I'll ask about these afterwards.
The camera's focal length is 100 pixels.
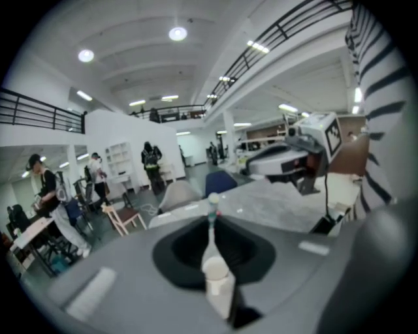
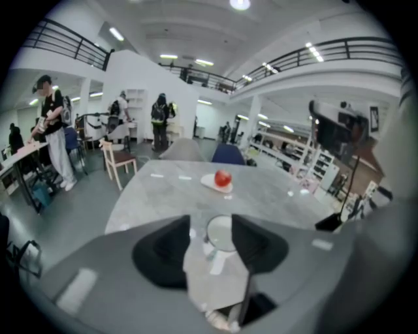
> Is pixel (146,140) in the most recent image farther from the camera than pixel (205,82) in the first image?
No
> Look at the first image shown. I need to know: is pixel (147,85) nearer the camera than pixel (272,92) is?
No
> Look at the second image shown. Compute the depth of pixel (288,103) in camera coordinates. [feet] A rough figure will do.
~9 ft
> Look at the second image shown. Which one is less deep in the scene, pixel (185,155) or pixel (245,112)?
Pixel (185,155)
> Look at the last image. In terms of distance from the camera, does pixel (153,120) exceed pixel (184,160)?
Yes
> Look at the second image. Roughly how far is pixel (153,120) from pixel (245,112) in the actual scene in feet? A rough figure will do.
~18 ft
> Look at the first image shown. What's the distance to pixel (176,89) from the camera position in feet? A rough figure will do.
~19 ft
